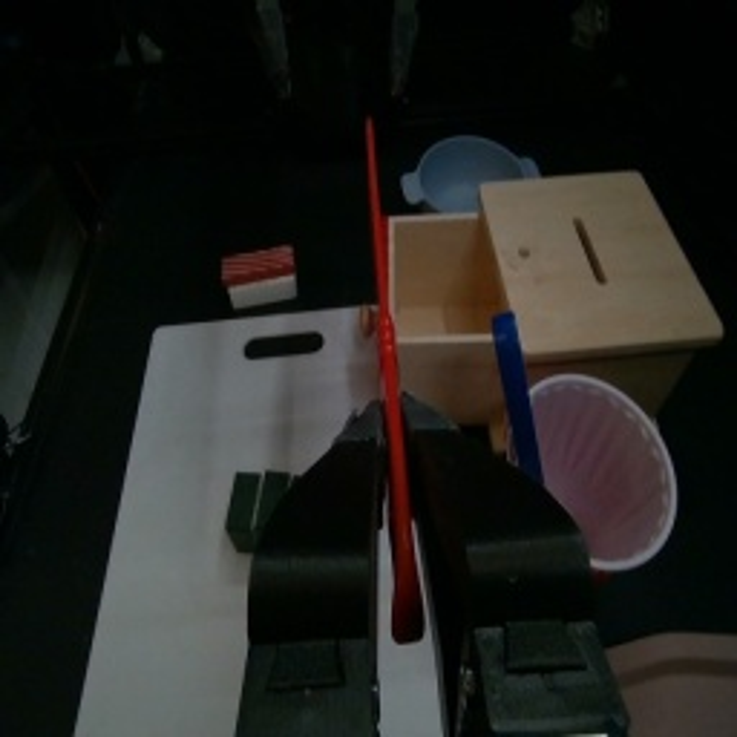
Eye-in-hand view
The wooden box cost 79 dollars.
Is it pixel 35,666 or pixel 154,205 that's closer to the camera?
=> pixel 35,666
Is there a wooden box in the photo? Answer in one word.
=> Yes
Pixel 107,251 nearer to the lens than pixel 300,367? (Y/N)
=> N
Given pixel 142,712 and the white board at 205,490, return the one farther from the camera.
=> the white board at 205,490
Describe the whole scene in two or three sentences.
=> The scene is dimly lit, with a black gripper in the foreground gripping a thin red object. A white board with a slot-shaped handle hole lies on a dark surface, with dark green blocks on it and a red and white block just beyond it. To the right are a partly open wooden box, a light blue bowl, a pinkish cup and a blue stick-like object.
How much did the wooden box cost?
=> 79 dollars
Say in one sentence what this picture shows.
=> A black gripper holds a long, thin red object over a dark table with a white board, a wooden box and a few other items.
